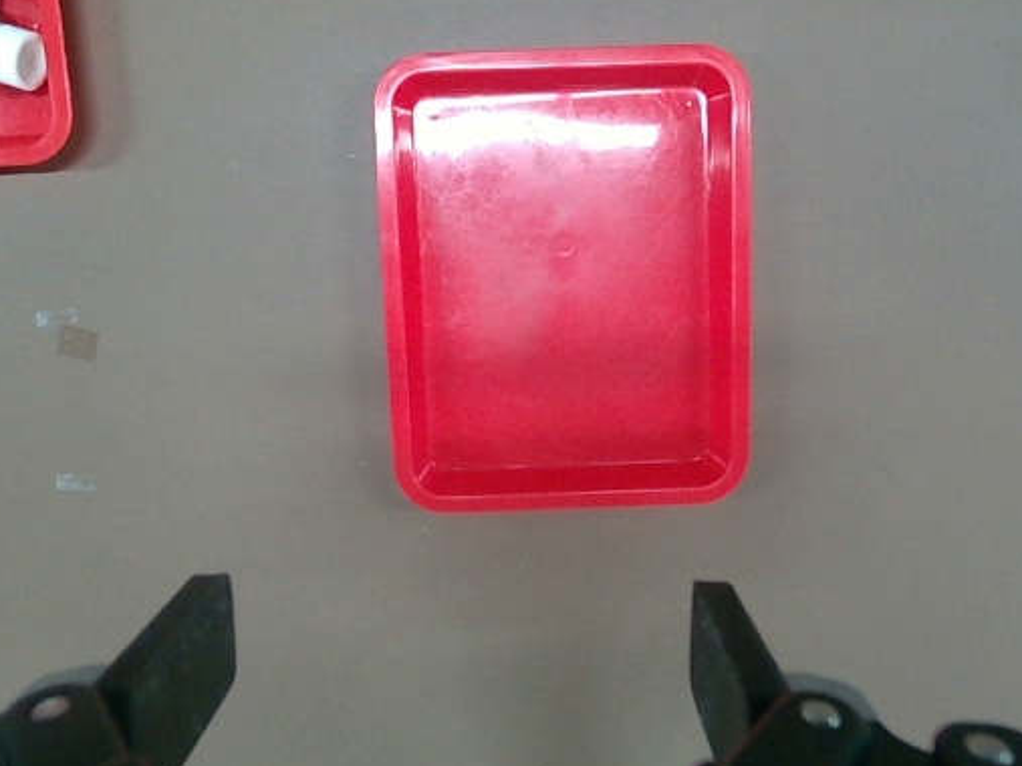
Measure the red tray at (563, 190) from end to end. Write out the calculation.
True span ≈ 32.7 cm
Endpoints: (560, 52), (578, 505)
Span in the image = √((578 − 560)² + (505 − 52)²) = 453 px
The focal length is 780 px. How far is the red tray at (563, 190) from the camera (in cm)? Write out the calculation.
Distance from the camera = focal length × true span ÷ span in the image = 780 × 32.7 ÷ 453 = 56.3 cm
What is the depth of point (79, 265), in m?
0.589
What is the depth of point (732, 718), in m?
0.118
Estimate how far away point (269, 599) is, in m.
0.624
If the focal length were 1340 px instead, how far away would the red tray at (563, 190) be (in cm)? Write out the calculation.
Distance from the camera = focal length × true span ÷ span in the image = 1340 × 32.7 ÷ 453 = 96.7 cm
